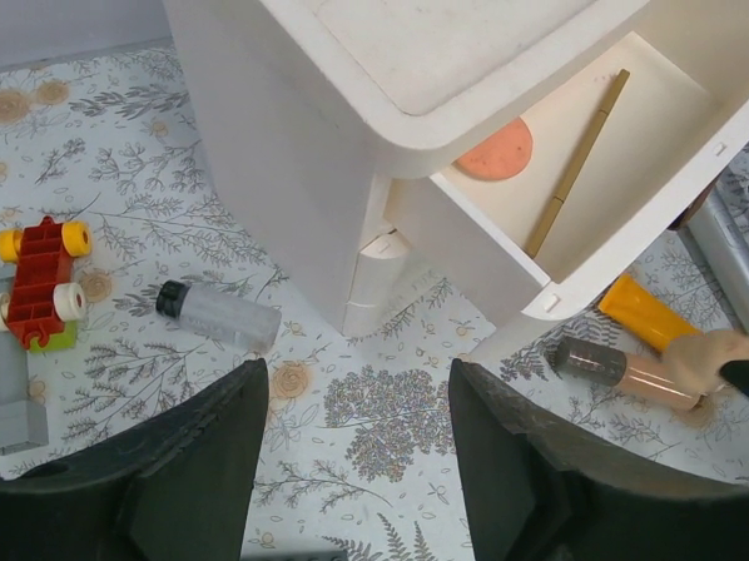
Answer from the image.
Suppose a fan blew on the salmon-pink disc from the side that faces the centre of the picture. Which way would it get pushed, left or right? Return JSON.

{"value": "right"}

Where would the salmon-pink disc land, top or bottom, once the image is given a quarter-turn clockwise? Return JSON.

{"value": "bottom"}

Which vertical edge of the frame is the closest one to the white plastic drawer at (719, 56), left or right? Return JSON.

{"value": "right"}

